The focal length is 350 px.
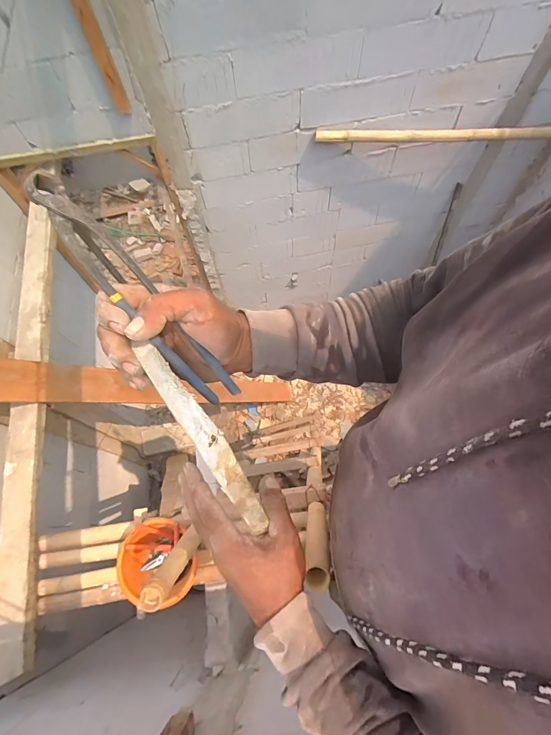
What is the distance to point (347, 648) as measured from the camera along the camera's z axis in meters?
0.325

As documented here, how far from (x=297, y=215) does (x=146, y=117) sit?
115.3 cm

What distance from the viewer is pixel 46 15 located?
51.00 inches

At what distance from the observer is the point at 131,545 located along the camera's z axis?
1.182 meters

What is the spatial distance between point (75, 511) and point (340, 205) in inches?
103.66

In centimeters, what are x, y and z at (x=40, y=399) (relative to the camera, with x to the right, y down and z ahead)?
(-94.6, 12.7, 142.4)

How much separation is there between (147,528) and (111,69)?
1.840 meters

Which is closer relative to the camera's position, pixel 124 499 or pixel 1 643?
pixel 1 643

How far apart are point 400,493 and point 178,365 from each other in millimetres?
207

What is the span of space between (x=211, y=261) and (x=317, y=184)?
3.106 feet

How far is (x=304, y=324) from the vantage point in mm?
360

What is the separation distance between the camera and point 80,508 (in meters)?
2.129

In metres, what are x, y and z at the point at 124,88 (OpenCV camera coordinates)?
(-0.669, -1.231, 1.563)

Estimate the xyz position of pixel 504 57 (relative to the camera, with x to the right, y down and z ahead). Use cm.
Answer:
(127.8, -172.5, 197.3)

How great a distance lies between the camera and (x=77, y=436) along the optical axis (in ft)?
7.286

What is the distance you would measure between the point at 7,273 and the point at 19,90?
2.620 feet

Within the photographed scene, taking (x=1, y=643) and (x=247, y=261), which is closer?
(x=1, y=643)

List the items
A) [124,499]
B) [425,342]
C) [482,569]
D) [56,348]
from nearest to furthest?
[482,569] < [425,342] < [56,348] < [124,499]

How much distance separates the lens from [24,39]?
1373 mm

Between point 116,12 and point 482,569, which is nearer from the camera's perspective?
point 482,569

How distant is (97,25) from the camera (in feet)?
4.340

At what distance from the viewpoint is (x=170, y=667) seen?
1.338 metres

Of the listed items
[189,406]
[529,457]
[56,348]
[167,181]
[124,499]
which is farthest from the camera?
[124,499]
